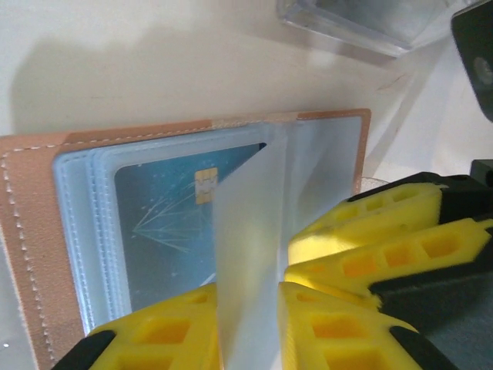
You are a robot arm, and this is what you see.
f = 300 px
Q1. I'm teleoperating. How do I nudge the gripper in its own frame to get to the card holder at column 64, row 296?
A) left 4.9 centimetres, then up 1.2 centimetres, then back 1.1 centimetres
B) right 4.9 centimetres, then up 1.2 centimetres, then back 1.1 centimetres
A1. A

